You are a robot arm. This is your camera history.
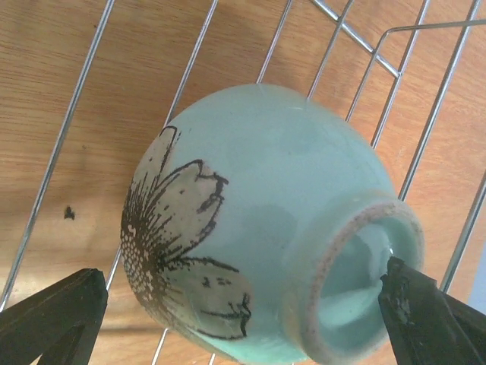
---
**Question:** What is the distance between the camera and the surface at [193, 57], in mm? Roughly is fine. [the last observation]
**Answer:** The photo places the surface at [193, 57] at a depth of 135mm.

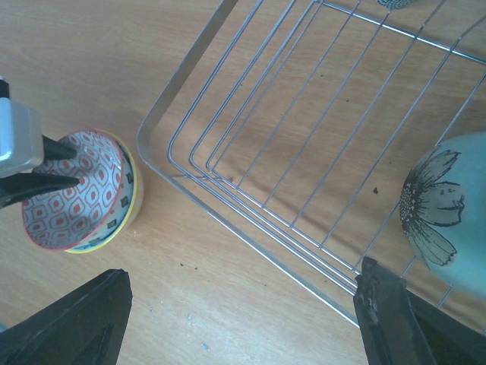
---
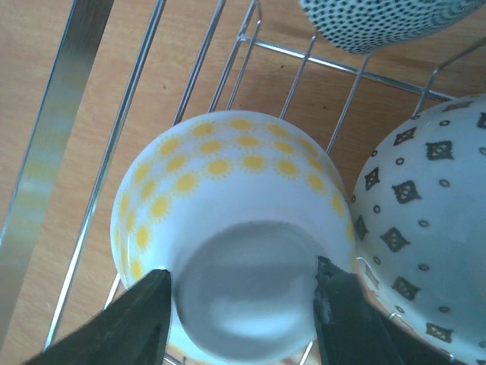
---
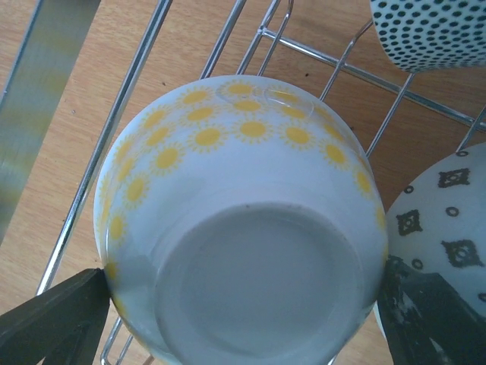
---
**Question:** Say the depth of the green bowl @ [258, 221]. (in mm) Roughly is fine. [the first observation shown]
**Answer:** The depth of the green bowl @ [258, 221] is 80mm.

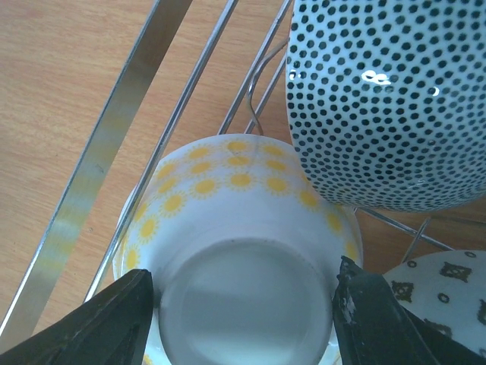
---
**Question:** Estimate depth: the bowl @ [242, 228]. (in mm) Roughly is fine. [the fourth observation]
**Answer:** The distance between the lens and the bowl @ [242, 228] is 70mm.

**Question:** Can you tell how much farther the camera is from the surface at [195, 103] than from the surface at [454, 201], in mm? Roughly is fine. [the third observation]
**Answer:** The additional distance from the camera to the surface at [195, 103], beyond the surface at [454, 201], is 109mm.

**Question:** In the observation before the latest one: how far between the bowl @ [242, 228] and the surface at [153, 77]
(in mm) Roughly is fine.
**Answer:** The segment joining the bowl @ [242, 228] and the surface at [153, 77] has a length of 142mm.

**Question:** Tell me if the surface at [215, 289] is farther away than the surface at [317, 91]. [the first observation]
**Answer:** No

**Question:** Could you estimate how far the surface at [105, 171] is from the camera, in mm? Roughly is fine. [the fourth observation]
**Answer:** Seen from the camera, the surface at [105, 171] lies at a depth of 99mm.

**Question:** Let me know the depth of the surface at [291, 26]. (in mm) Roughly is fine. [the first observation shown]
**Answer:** Relative to the camera, the surface at [291, 26] sits at a depth of 160mm.

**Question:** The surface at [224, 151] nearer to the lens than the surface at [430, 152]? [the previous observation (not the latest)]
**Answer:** Yes

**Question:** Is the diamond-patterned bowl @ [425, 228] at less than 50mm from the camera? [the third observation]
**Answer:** No

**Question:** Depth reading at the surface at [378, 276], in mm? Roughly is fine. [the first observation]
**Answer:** The depth of the surface at [378, 276] is 91mm.

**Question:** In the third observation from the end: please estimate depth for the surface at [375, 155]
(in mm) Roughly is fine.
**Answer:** The distance between the lens and the surface at [375, 155] is 137mm.

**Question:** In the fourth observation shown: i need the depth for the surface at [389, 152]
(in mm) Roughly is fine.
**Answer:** Measured from the camera, the surface at [389, 152] is 153mm away.

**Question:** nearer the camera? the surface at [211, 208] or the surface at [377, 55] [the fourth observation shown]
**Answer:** Looking at the surface at [211, 208] and the surface at [377, 55], what sits nearer the lens is the surface at [211, 208].

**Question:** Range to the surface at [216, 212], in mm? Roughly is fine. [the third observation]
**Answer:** Looking through the camera, the surface at [216, 212] is about 91mm away.

